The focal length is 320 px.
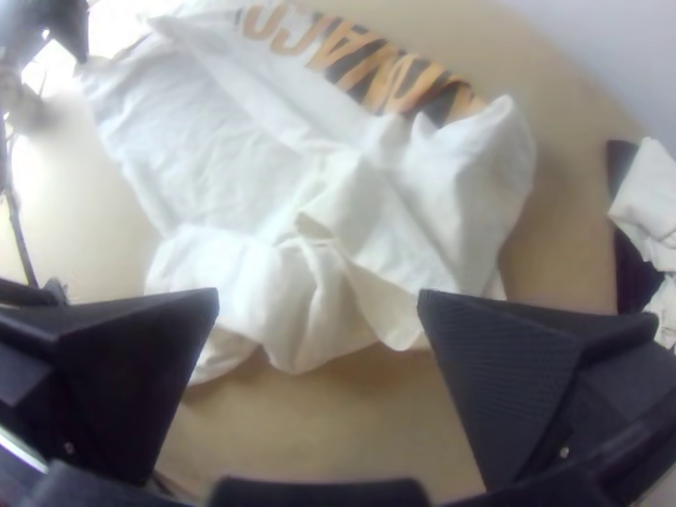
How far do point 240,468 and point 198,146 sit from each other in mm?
311

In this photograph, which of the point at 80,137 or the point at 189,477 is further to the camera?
the point at 80,137

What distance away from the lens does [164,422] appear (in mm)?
71

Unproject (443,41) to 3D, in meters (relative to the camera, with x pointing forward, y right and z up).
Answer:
(0.329, 0.139, 0.263)

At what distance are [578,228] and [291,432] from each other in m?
0.339

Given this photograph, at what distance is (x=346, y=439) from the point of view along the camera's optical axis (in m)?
0.234

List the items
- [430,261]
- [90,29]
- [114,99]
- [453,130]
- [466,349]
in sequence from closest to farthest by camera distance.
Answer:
[466,349]
[430,261]
[453,130]
[114,99]
[90,29]

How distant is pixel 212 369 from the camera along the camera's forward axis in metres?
0.242

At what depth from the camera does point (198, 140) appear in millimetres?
296

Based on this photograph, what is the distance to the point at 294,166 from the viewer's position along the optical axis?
0.287 metres

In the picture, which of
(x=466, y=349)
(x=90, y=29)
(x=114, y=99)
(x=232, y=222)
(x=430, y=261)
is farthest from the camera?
(x=90, y=29)

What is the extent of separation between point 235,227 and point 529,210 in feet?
0.921

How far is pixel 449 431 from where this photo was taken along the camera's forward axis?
23.4 centimetres

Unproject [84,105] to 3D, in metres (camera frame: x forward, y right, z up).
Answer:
(0.318, -0.363, 0.200)

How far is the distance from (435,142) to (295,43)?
0.224m

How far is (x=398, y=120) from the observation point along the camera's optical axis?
247 mm

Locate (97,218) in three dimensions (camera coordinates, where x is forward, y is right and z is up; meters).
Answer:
(0.280, -0.262, 0.031)

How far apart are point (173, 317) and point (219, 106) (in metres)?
0.299

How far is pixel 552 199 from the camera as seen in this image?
11.02 inches

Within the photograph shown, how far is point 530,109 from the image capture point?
30.5cm

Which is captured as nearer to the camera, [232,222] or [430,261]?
[430,261]

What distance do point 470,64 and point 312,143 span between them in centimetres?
22.9

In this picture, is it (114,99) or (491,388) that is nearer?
(491,388)
